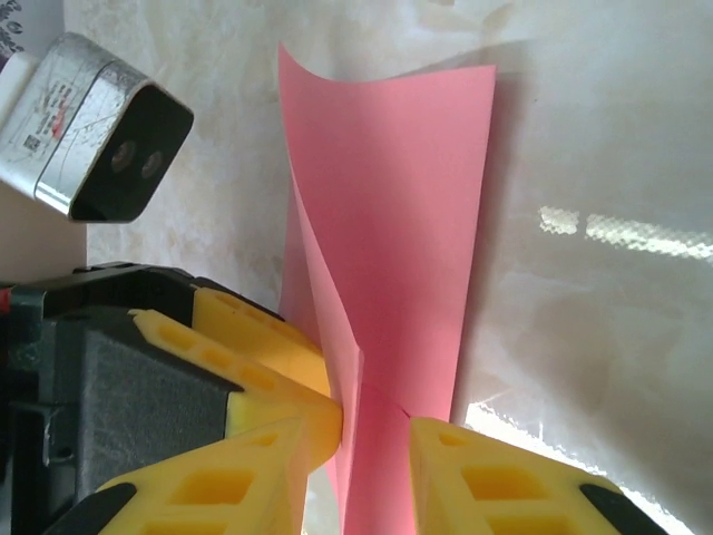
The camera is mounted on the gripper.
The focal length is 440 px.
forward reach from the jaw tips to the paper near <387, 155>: 2.7 inches
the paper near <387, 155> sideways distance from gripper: Right by 0.4 inches
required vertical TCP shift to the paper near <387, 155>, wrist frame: Up by 1.8 inches
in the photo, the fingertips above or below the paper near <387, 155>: Below
